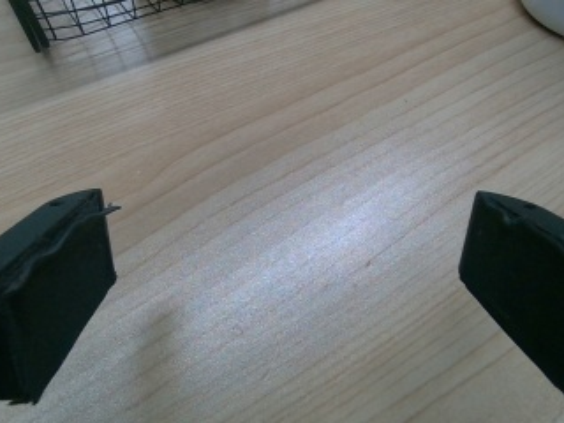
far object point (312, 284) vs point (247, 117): point (247, 117)
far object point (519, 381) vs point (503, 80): point (503, 80)
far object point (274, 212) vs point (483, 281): point (274, 212)
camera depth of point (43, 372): 0.07 meters
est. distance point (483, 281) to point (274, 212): 0.07 meters
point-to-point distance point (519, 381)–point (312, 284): 0.07 meters
